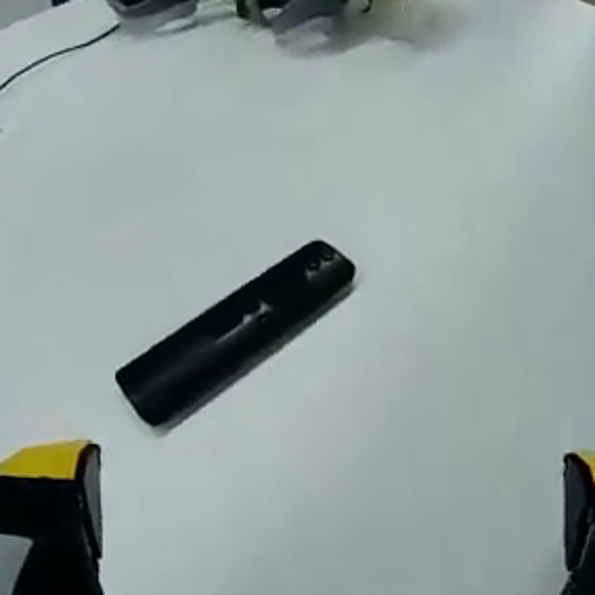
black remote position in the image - x=235, y=332
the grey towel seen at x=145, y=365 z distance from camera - Grey towel not found.
